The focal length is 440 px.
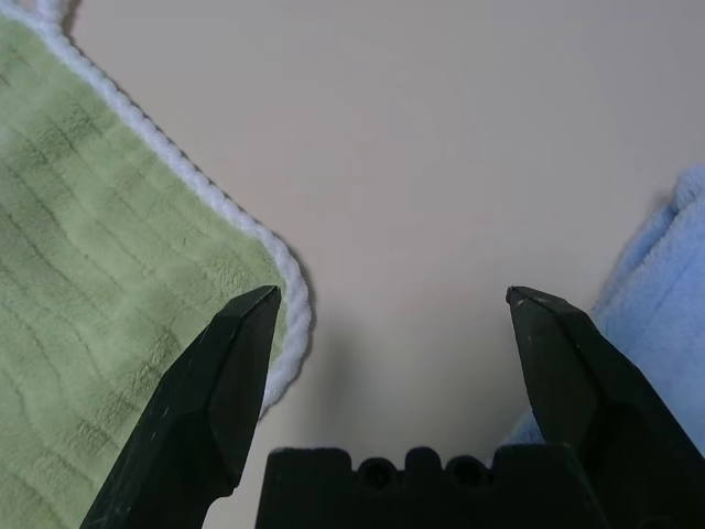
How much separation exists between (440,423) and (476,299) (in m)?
0.053

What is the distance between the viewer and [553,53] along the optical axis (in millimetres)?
232

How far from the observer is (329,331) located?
173 millimetres

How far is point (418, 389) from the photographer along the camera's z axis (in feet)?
0.547

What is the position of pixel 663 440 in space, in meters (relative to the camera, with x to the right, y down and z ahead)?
(0.050, 0.028, 0.068)

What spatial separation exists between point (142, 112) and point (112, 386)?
0.126m

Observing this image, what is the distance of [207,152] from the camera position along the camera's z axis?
19.8cm

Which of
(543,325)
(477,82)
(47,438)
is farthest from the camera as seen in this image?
(477,82)

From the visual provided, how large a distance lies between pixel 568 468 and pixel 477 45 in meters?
0.228

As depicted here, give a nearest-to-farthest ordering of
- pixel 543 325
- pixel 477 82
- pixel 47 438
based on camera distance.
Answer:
pixel 543 325 → pixel 47 438 → pixel 477 82

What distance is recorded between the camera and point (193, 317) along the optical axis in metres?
0.170

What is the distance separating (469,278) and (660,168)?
0.117 m

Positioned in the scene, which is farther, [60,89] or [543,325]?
[60,89]

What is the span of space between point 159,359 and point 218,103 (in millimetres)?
123

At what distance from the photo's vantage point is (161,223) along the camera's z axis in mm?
184

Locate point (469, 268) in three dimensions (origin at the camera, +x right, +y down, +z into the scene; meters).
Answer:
(0.052, 0.002, 0.186)

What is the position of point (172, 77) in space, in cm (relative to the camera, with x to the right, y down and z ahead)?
(-8.6, -9.2, 21.2)

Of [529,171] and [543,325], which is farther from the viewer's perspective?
[529,171]

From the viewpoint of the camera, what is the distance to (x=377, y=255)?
18.5cm

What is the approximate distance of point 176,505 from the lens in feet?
0.230

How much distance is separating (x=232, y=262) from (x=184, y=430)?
4.41 inches

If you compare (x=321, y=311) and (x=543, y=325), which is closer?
(x=543, y=325)

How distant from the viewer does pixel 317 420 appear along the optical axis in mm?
161
